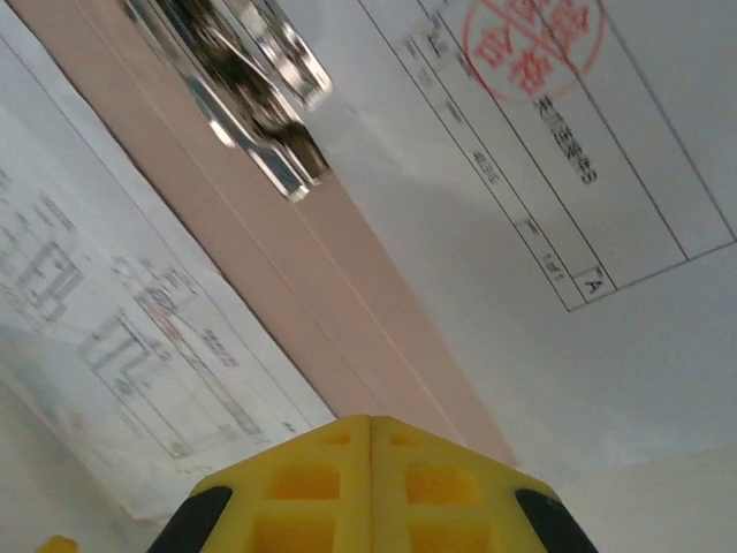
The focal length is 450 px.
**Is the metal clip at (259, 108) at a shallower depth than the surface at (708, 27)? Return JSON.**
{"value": false}

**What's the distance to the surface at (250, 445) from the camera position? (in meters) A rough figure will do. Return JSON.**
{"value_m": 0.20}

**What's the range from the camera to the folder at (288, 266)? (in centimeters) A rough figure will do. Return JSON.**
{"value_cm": 14}

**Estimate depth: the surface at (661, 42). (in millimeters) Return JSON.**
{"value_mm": 81}

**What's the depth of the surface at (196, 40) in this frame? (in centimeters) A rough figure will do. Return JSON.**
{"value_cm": 12}

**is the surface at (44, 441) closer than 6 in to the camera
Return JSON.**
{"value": false}

